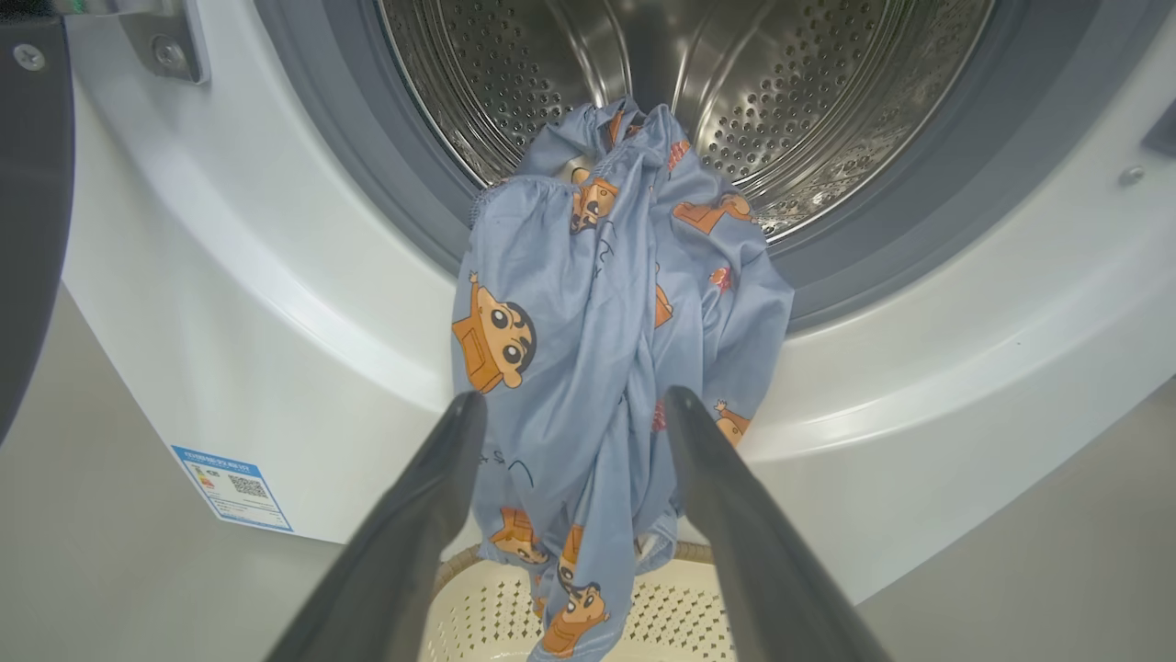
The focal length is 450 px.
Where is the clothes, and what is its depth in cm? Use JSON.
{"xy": [589, 322], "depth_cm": 21.5}
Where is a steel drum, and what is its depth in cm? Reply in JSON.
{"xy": [688, 65], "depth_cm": 47.3}
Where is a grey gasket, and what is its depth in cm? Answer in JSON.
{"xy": [367, 165], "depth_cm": 20.7}
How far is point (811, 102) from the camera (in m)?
0.50
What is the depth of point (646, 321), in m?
0.23
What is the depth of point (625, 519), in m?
0.24
